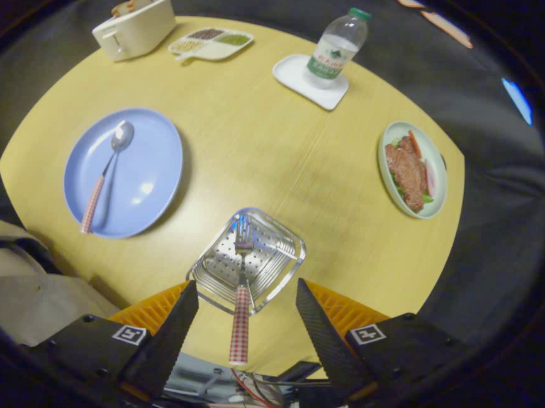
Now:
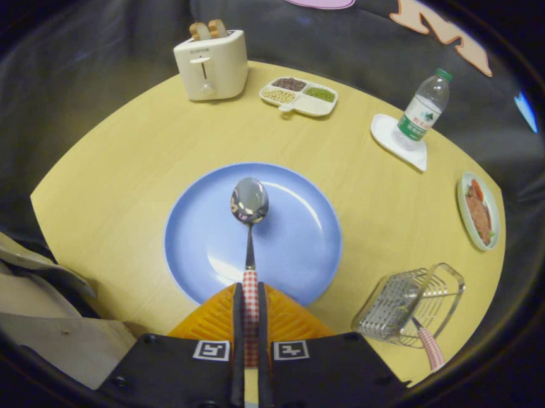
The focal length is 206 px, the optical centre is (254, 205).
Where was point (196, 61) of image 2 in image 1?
[106, 36]
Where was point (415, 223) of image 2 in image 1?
[296, 163]
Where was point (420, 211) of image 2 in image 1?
[309, 151]
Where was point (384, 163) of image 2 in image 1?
[276, 101]
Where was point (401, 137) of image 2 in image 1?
[310, 75]
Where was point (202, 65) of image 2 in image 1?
[114, 36]
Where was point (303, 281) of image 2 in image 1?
[154, 208]
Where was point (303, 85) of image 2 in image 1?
[219, 33]
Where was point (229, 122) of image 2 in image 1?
[135, 76]
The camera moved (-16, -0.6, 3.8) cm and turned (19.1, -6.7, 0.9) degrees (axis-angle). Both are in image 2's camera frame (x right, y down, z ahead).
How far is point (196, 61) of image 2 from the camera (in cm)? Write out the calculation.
Same point in image 1: (106, 36)
Lens distortion: too large to triangulate
Depth ~ 27.4 cm
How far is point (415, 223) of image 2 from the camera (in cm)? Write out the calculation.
Same point in image 1: (296, 163)
Lens distortion: too large to triangulate
Depth ~ 25.4 cm
